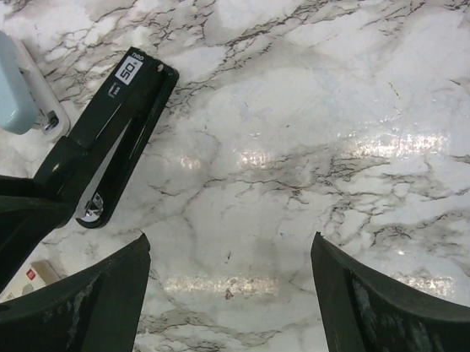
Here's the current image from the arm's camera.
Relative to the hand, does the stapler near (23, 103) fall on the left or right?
left
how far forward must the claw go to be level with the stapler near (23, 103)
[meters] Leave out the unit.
0.138
